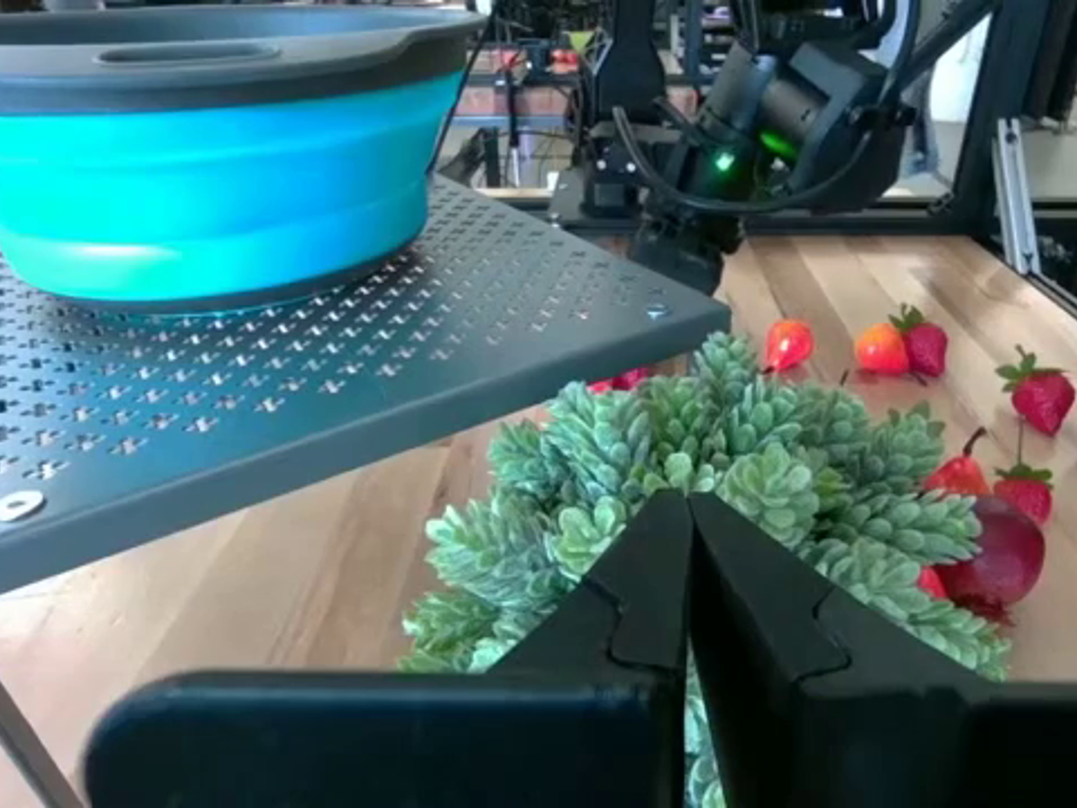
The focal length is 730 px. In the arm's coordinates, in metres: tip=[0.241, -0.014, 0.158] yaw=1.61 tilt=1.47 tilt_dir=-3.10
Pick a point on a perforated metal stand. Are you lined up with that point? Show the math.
Perforated metal stand: pixel (102, 427)
Where the gripper would land if it went straight down: below the picture
Error right in the picture ≈ -0.145 m
Error up in the picture ≈ 0.076 m
Picture right, in the arm's axes = (cos(yaw), sin(yaw)) = (cos(1.61), sin(1.61)) = (-0.039, 0.999)
Picture up, in the arm's axes = (-sin(yaw), cos(yaw)) = (-0.999, -0.039)
Move = error right · picture right + error up · picture up = -0.145 · (-0.039, 0.999) + 0.076 · (-0.999, -0.039) = (-0.070, -0.148) m
Goal = tip + move = (0.241, -0.014) + (-0.070, -0.148) = (0.171, -0.162) m
Distance to move = √((-0.070)² + (-0.148)²) = 0.164 m
Lined up (within 0.02 m)? 0.164 ≥ 0.02, so no
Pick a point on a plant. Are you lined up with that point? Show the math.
Plant: pixel (734, 434)
Where the gripper would land if it went straight down: below the picture
Error right in the picture ≈ 0.019 m
Error up in the picture ≈ 0.070 m
Picture right, in the arm's axes = (cos(yaw), sin(yaw)) = (cos(1.61), sin(1.61)) = (-0.039, 0.999)
Picture up, in the arm's axes = (-sin(yaw), cos(yaw)) = (-0.999, -0.039)
Move = error right · picture right + error up · picture up = 0.019 · (-0.039, 0.999) + 0.070 · (-0.999, -0.039) = (-0.071, 0.016) m
Goal = tip + move = (0.241, -0.014) + (-0.071, 0.016) = (0.170, 0.002) m
Distance to move = √((-0.071)² + 0.016²) = 0.073 m
Lined up (within 0.02 m)? 0.073 ≥ 0.02, so no
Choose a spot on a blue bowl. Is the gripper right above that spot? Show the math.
Blue bowl: pixel (205, 194)
Where the gripper would land if it went straight down: below the picture
Error right in the picture ≈ -0.129 m
Error up in the picture ≈ 0.122 m
Picture right, in the arm's axes = (cos(yaw), sin(yaw)) = (cos(1.61), sin(1.61)) = (-0.039, 0.999)
Picture up, in the arm's axes = (-sin(yaw), cos(yaw)) = (-0.999, -0.039)
Move = error right · picture right + error up · picture up = -0.129 · (-0.039, 0.999) + 0.122 · (-0.999, -0.039) = (-0.117, -0.134) m
Goal = tip + move = (0.241, -0.014) + (-0.117, -0.134) = (0.124, -0.148) m
Distance to move = √((-0.117)² + (-0.134)²) = 0.178 m
Lined up (within 0.02 m)? 0.178 ≥ 0.02, so no
